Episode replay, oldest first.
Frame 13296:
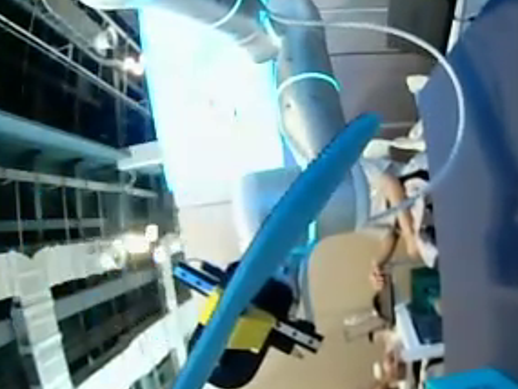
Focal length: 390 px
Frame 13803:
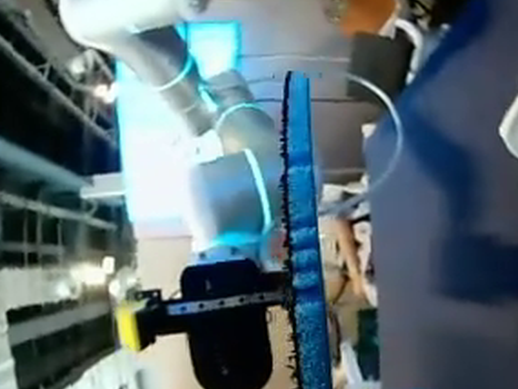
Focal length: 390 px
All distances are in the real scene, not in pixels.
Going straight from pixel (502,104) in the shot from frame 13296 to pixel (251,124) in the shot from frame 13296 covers 1.51 meters.
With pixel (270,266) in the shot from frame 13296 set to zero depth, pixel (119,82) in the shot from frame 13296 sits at 6.30 meters.
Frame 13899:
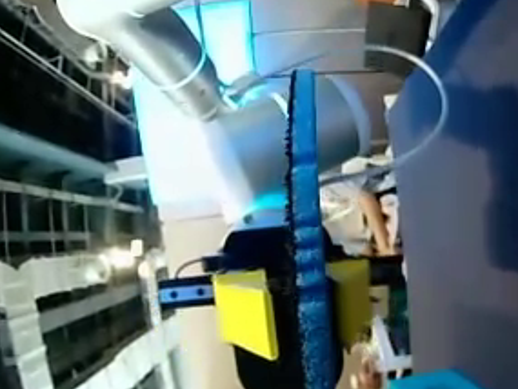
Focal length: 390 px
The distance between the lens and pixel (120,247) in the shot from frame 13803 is 6.95 meters.
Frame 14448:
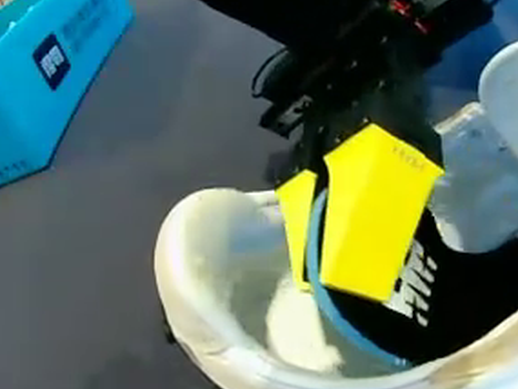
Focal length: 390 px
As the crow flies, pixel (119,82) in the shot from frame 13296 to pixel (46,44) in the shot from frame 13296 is 1.82 meters.
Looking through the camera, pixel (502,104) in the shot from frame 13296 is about 0.52 meters away.
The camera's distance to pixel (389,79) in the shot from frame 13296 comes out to 2.03 meters.
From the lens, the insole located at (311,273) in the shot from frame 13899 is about 0.08 meters away.
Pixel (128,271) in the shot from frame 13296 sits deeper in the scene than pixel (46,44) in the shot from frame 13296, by 1.56 meters.
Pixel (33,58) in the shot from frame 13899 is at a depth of 4.77 meters.
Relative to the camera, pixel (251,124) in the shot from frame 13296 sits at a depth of 1.95 meters.
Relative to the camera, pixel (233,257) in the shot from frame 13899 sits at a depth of 0.21 meters.
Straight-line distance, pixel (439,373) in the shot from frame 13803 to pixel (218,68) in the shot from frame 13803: 1.77 meters.
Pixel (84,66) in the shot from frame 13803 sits 5.99 meters from the camera.
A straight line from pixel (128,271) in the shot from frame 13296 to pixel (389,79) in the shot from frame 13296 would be 5.63 meters long.
